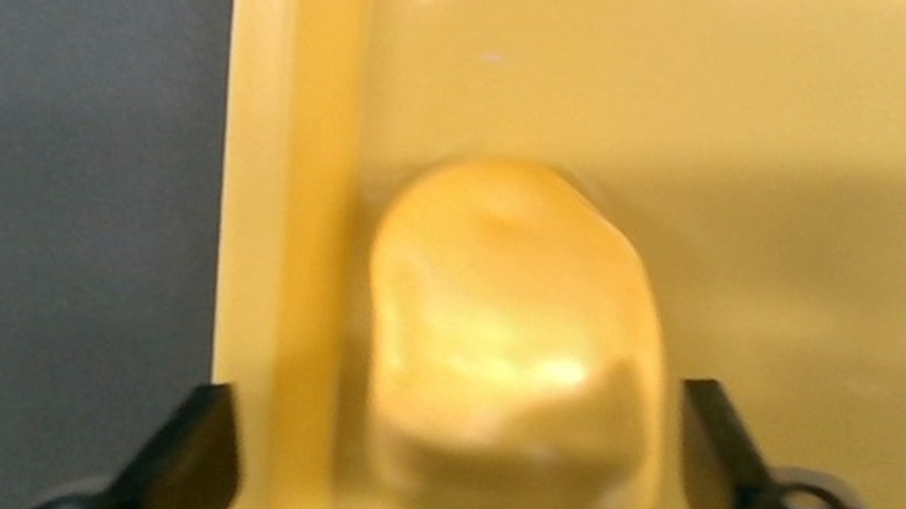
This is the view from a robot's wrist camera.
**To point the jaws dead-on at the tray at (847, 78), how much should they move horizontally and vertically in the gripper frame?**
Right: 0.096 m / up: 0.074 m

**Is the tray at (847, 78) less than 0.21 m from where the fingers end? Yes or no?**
Yes

